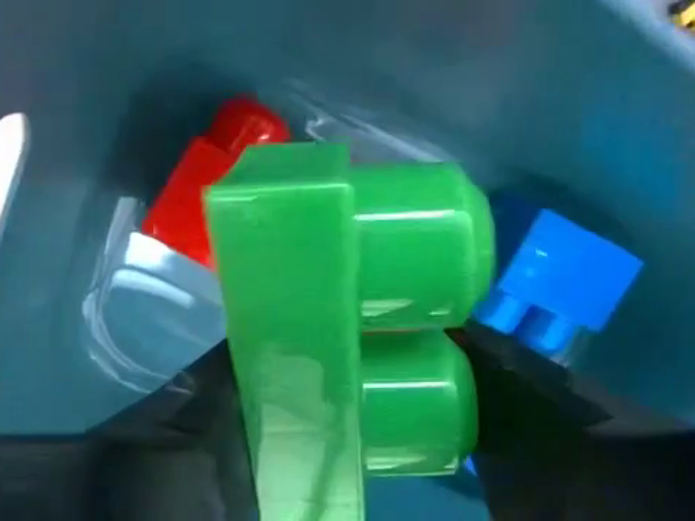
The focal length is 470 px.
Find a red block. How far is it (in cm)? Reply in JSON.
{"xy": [200, 172], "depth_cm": 15.2}
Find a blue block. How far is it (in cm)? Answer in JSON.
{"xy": [556, 280], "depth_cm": 20.2}
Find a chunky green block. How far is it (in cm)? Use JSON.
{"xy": [349, 340], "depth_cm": 7.2}
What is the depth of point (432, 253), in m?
0.07
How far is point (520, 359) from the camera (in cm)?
8.1
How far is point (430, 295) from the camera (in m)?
0.08
